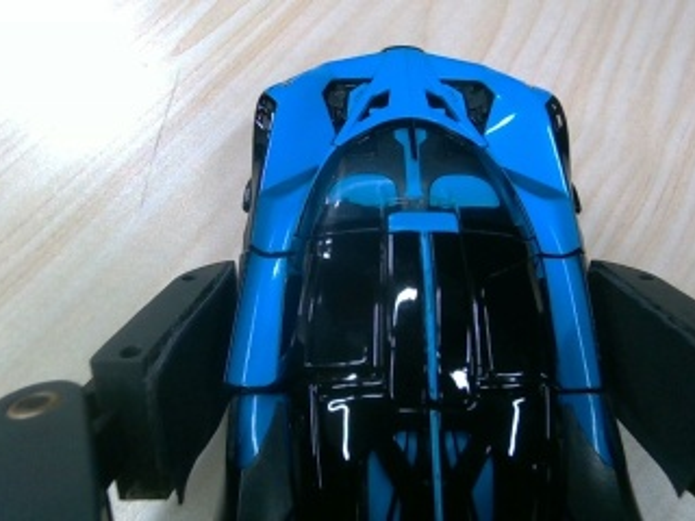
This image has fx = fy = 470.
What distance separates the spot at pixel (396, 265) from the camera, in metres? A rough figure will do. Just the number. 0.07
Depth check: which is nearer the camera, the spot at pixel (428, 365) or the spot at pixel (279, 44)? spot at pixel (428, 365)
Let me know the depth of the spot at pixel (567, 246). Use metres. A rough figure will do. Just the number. 0.08
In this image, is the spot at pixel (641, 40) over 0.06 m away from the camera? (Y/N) Y
